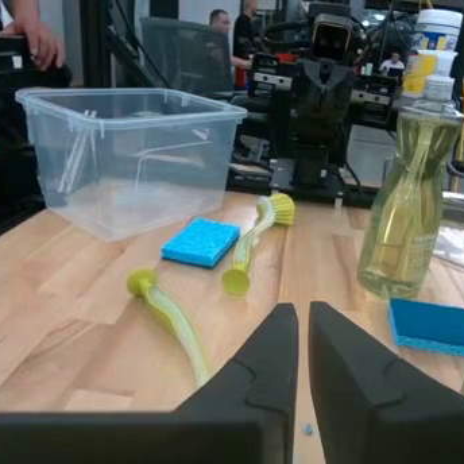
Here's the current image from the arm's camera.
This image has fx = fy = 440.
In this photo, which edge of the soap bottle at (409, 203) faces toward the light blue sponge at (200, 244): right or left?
left
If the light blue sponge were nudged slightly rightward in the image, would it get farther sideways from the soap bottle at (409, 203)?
no
